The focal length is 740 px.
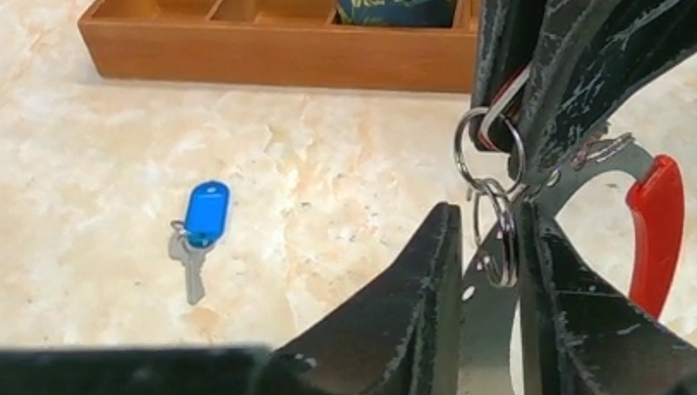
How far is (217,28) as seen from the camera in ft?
1.672

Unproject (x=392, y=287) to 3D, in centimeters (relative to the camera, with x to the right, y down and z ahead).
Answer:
(0.6, 1.2, 10.2)

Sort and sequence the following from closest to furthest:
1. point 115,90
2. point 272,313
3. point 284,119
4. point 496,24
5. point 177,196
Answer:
point 496,24
point 272,313
point 177,196
point 284,119
point 115,90

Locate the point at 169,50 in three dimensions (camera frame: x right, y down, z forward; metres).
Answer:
(-0.121, -0.102, 0.534)

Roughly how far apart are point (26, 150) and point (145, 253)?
5.32 inches

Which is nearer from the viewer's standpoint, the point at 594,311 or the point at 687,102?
the point at 594,311

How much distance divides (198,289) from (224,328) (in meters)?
0.032

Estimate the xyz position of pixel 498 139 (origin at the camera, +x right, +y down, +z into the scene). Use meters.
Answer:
(0.028, -0.011, 0.138)

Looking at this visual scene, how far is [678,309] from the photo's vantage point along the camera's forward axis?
36.5 centimetres

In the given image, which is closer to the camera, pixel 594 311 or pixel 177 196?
pixel 594 311

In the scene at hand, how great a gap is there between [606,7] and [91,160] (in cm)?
45.1

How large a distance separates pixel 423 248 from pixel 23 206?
16.53 inches

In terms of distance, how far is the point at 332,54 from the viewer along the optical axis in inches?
19.81

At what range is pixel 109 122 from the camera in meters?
0.533

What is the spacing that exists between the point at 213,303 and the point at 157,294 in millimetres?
32

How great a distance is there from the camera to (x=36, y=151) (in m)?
0.522

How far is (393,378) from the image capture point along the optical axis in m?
0.070

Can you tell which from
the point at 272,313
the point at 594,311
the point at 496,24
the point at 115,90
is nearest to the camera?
the point at 594,311

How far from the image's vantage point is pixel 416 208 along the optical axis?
1.442 ft

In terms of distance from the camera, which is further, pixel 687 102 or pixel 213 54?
pixel 213 54

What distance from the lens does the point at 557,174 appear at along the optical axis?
0.488ft

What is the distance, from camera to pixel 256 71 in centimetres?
53.1

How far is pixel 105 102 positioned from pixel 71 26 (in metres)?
0.113
